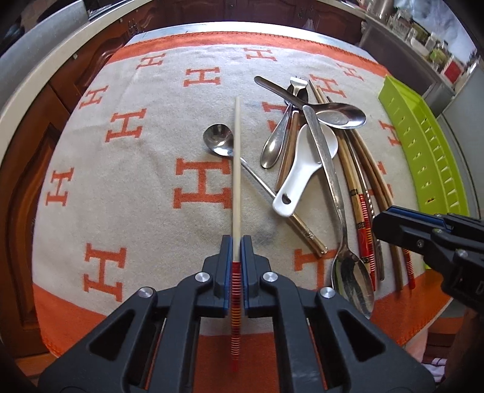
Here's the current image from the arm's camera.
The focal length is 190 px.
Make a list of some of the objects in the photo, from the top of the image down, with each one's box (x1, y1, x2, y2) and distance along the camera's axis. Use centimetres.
1. orange and white cloth: [33, 32, 448, 392]; 13.9 cm
2. metal spoon: [254, 76, 366, 129]; 16.8 cm
3. metal spoon: [260, 76, 308, 169]; 15.5 cm
4. metal spoon: [303, 105, 374, 319]; 10.8 cm
5. metal spoon: [203, 124, 328, 256]; 15.3 cm
6. white ceramic spoon: [272, 124, 338, 217]; 14.8 cm

